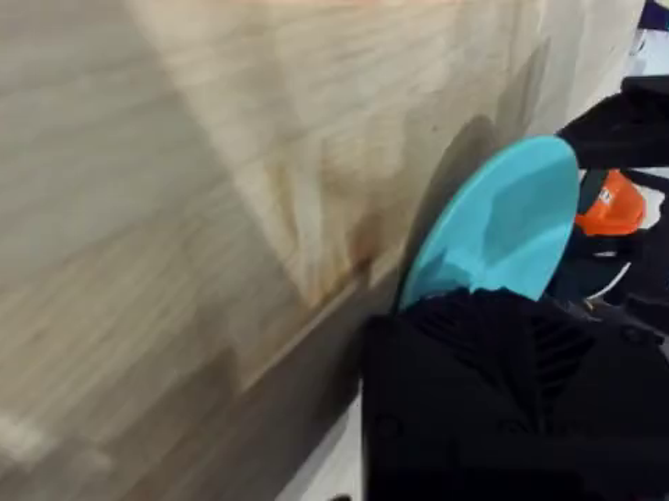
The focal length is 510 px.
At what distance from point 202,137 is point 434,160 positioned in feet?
0.348

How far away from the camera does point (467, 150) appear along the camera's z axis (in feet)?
0.618

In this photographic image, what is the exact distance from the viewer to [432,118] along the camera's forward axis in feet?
0.510

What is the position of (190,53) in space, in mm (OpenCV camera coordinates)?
(-19, -26, 69)

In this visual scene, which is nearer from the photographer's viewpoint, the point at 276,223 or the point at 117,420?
the point at 117,420

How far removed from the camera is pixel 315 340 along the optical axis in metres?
0.132

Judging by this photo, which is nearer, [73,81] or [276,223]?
[73,81]

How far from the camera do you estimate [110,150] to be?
0.063 metres

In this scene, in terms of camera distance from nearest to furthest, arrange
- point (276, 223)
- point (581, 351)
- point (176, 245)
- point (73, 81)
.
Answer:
point (73, 81), point (176, 245), point (276, 223), point (581, 351)

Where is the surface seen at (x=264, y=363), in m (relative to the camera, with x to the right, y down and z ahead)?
(-0.015, 0.025, 0.112)

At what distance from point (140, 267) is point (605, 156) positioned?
24.8 centimetres

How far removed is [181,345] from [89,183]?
0.113ft

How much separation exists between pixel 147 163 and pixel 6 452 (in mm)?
40

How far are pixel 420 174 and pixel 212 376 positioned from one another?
97 mm

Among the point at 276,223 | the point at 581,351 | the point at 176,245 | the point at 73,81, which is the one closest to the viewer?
the point at 73,81

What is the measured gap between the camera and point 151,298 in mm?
76

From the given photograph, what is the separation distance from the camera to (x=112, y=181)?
0.210 ft

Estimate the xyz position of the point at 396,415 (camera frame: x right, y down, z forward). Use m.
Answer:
(0.016, 0.042, 0.129)

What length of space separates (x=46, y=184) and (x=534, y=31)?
0.237 m

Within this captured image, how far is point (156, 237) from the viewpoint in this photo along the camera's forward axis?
7.3 centimetres

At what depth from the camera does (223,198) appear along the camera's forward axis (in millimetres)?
83

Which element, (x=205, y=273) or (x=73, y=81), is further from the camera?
(x=205, y=273)

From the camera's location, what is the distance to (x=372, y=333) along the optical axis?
148 millimetres
